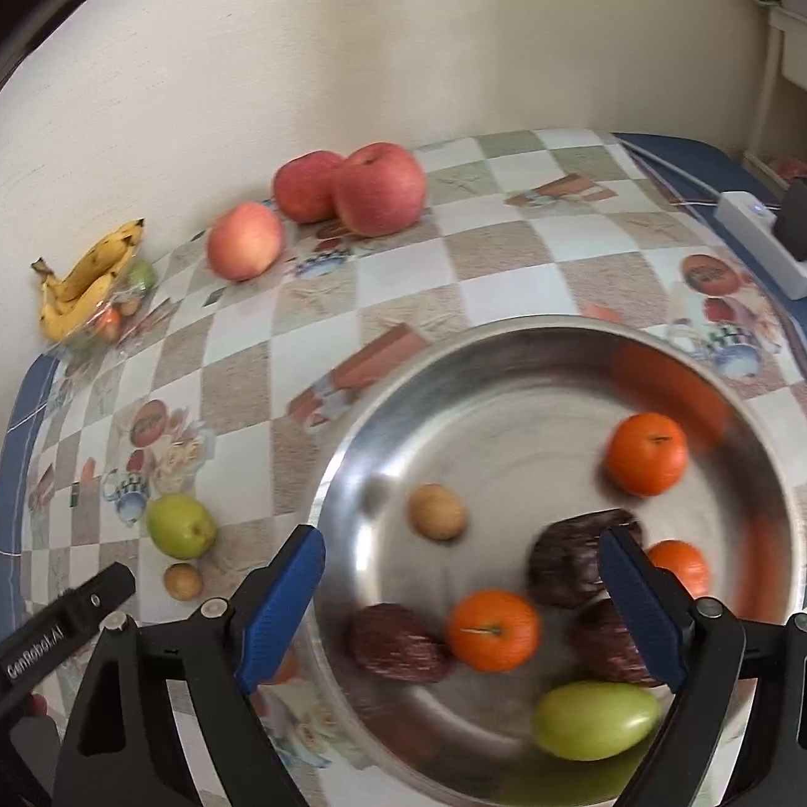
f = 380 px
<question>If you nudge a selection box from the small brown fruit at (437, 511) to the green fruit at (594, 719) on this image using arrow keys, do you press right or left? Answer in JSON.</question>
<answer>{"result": "right"}</answer>
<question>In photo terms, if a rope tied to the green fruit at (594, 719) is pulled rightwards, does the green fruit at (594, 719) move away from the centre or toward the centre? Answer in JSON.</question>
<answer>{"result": "away from the centre"}</answer>
